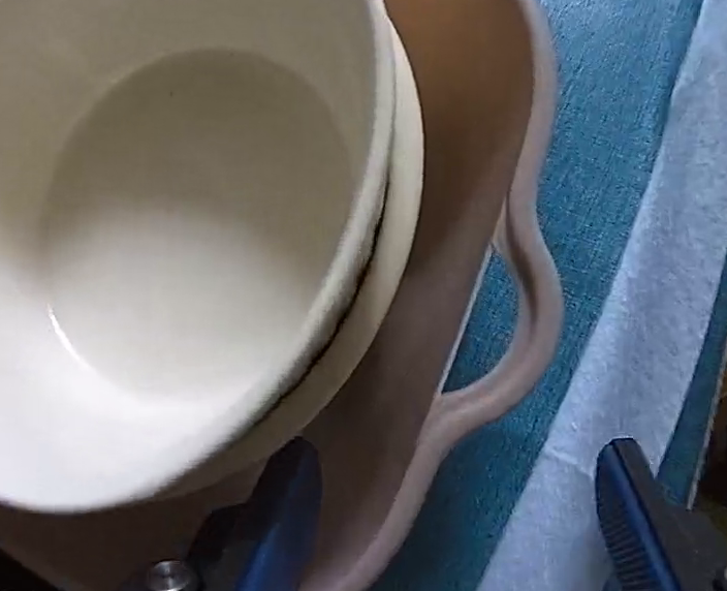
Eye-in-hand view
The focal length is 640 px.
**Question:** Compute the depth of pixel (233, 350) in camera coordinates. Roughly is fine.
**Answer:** It's 12 centimetres away.

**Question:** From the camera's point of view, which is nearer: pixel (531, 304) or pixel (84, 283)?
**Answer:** Pixel (531, 304) is closer.

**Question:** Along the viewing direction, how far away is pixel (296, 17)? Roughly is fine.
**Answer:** 11 centimetres.

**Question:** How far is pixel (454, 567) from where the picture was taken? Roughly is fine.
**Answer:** About 14 centimetres.

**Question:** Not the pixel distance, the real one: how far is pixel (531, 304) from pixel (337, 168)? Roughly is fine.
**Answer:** About 5 centimetres.

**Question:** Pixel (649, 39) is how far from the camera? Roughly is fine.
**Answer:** It's 15 centimetres away.

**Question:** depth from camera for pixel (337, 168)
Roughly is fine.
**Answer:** About 12 centimetres.

